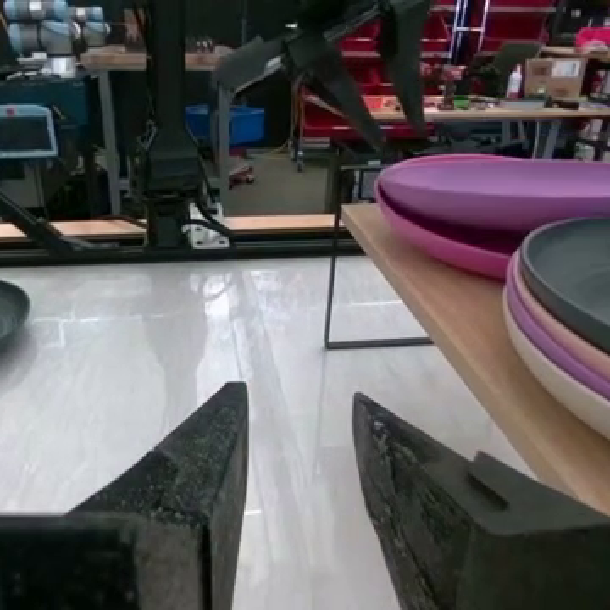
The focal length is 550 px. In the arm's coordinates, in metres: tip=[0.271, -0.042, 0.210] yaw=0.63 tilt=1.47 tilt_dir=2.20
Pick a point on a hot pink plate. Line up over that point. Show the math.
Hot pink plate: pixel (449, 241)
Going straight down, the gripper lands: below the image
Error right in the image ≈ 0.116 m
Error up in the image ≈ 0.225 m
Image right, in the arm's axes = (cos(yaw), sin(yaw)) = (cos(0.63), sin(0.63)) = (0.808, 0.589)
Image up, in the arm's axes = (-sin(yaw), cos(yaw)) = (-0.589, 0.808)
Move = error right × image right + error up × image up = 0.116 × (0.808, 0.589) + 0.225 × (-0.589, 0.808) = (-0.039, 0.250) m
Target = tip + move = (0.271, -0.042) + (-0.039, 0.250) = (0.232, 0.208) m
Length of the move = √((-0.039)² + 0.250²) = 0.253 m
Lined up to begin with (within 0.02 m)? 0.253 ≥ 0.02, so no
